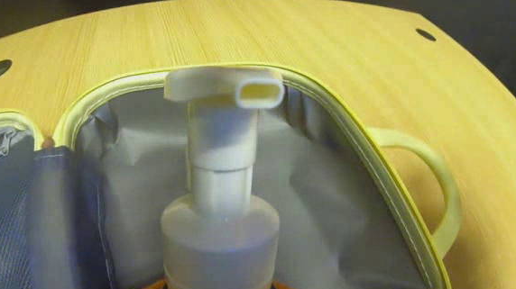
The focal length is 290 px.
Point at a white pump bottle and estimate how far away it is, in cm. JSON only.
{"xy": [218, 222], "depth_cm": 9.4}
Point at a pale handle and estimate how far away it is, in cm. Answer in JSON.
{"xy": [391, 139], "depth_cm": 21.6}
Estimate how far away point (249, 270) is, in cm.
9.6
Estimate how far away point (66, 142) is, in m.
0.199
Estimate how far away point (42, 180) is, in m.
0.173
